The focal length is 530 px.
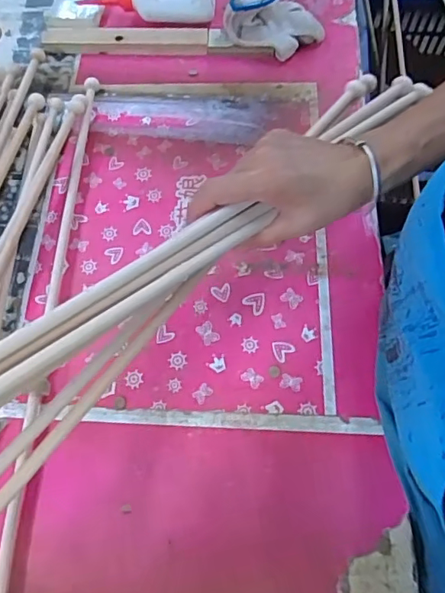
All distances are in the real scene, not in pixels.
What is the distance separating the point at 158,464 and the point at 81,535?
0.262 feet

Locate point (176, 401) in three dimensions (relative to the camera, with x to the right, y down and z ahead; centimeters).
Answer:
(-4.2, 9.3, 48.4)

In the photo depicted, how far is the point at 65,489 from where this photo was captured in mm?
454

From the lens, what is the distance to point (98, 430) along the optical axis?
1.552 feet

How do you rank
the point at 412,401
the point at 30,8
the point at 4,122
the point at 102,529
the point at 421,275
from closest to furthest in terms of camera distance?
the point at 421,275, the point at 412,401, the point at 102,529, the point at 4,122, the point at 30,8

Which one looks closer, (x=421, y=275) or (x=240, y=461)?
(x=421, y=275)

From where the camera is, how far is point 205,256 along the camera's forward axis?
0.388 metres

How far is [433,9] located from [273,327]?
90.0 cm

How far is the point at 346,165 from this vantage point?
39.9 centimetres

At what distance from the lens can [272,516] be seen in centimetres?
44.6

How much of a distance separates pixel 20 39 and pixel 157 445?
541 mm

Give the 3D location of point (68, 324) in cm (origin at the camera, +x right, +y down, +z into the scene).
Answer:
(-9.8, 1.7, 33.4)

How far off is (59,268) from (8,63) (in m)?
0.307

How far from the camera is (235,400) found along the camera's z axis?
0.482 m

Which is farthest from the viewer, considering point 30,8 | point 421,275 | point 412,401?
point 30,8

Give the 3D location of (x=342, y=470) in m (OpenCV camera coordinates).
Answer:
(0.099, 0.143, 0.457)

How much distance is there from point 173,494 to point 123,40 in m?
0.518

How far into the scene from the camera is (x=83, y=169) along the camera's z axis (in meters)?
0.578

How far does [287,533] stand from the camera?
0.441m

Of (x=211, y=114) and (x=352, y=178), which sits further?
(x=211, y=114)

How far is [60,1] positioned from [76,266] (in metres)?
0.383

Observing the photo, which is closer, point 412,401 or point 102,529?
point 412,401

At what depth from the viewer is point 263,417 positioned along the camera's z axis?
0.475m
